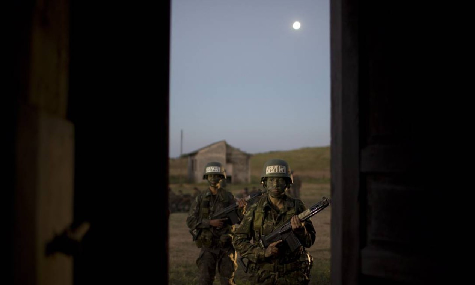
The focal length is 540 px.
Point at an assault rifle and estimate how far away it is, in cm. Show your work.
Pixel: (288, 231)
Endpoints: (241, 266), (330, 200)
Apparent size = √((330 − 241)² + (266 − 200)²) = 111 px
Real size ≈ 96.3 cm
Distance = focal length × real size / apparent size = 540 × 96.3 / 111 = 468.5 cm
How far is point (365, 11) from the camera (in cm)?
312.0
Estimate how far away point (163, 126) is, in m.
2.994
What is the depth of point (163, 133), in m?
2.991
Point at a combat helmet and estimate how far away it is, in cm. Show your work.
Pixel: (276, 170)
Endpoints: (262, 168), (290, 171)
Apparent size = √((290 − 262)² + (171 − 168)²) = 28 px
Real size ≈ 26.4 cm
Distance = focal length × real size / apparent size = 540 × 26.4 / 28 = 509.1 cm
